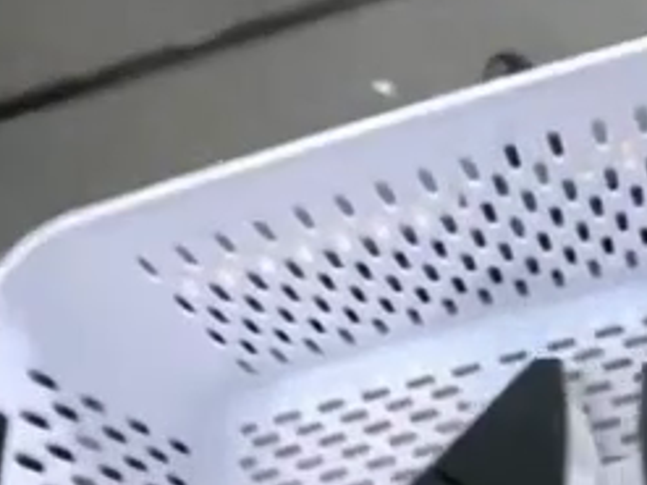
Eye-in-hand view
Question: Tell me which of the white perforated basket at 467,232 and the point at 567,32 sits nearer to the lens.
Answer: the white perforated basket at 467,232

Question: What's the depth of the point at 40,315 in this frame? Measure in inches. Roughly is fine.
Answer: 9 in

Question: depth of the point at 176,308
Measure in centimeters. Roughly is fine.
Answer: 25 cm

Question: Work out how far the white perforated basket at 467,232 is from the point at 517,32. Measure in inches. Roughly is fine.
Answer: 56 in

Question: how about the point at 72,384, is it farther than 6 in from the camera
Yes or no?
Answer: yes

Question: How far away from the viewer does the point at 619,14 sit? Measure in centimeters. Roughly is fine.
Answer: 148 cm

